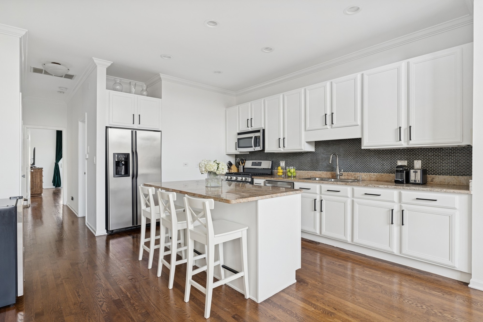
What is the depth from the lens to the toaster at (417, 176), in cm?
299.8
